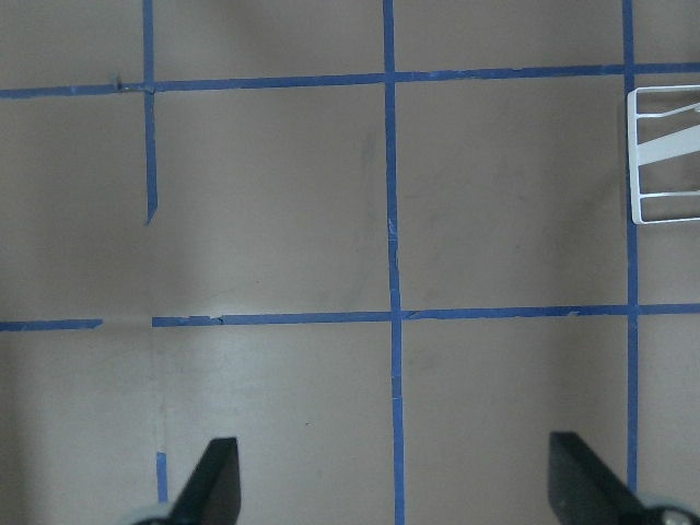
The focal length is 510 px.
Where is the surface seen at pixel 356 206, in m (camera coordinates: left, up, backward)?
(-0.004, 0.057, -0.511)

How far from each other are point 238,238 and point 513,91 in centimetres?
31.0

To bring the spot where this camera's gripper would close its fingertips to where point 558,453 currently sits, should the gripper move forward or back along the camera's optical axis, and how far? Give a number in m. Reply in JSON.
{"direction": "back", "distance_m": 0.023}

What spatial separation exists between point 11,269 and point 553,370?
1.848 feet

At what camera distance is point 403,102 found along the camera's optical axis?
50.5cm

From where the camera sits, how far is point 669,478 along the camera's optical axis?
51.4 centimetres

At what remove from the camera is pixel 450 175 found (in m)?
0.507

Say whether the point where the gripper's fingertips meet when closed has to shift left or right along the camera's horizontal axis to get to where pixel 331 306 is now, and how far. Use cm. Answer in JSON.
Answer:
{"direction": "left", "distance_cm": 3.2}

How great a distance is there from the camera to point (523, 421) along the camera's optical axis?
1.691 ft

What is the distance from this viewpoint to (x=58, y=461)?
1.736 feet

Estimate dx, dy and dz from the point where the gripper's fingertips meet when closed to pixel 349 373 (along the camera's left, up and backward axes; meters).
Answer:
(0.015, -0.055, -0.358)

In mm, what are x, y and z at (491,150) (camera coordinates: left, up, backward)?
(-138, 111, -505)

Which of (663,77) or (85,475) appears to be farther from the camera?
(85,475)

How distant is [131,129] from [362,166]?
0.774ft

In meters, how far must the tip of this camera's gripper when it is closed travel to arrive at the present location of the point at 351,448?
0.385

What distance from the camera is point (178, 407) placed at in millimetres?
524

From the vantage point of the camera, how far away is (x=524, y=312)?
511 millimetres

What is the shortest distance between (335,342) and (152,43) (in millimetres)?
353

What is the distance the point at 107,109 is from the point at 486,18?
38.8 cm

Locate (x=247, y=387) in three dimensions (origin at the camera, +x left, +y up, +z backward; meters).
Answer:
(0.107, -0.128, -0.521)

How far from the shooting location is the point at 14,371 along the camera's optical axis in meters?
0.526

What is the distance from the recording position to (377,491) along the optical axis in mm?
522

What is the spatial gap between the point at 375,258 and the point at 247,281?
13.2 centimetres
